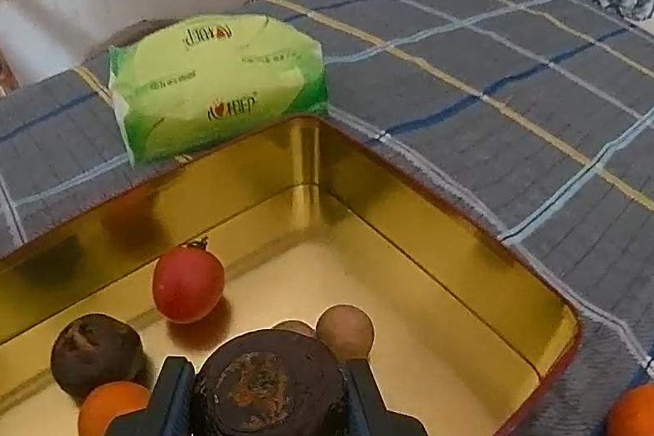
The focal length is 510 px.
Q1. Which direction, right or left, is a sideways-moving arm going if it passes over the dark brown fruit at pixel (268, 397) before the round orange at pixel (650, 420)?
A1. Right.

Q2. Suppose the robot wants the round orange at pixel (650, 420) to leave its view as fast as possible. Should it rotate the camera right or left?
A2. Left.

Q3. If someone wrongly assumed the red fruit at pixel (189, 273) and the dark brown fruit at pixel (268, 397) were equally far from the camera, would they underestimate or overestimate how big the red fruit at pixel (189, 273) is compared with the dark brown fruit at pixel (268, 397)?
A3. Underestimate.

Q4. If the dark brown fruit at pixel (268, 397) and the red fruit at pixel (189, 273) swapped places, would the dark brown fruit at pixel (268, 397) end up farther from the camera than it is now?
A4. Yes.

